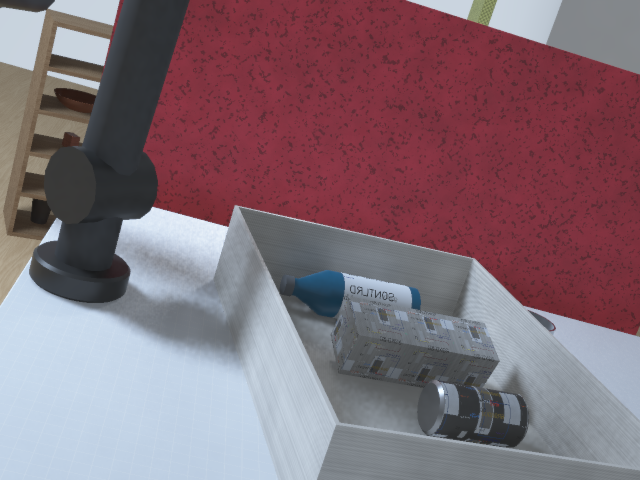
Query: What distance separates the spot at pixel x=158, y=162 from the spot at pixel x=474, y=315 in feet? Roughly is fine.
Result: About 2 feet
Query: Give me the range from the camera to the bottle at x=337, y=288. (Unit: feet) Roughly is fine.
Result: About 4 feet
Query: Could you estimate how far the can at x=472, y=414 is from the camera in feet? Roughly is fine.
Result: About 4 feet
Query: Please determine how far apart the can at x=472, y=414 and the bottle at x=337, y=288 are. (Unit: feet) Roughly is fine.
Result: About 1 foot
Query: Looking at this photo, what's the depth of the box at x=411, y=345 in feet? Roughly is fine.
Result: About 4 feet
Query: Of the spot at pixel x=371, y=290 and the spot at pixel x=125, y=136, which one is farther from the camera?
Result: The spot at pixel x=371, y=290
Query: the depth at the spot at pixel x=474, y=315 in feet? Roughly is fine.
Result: About 5 feet
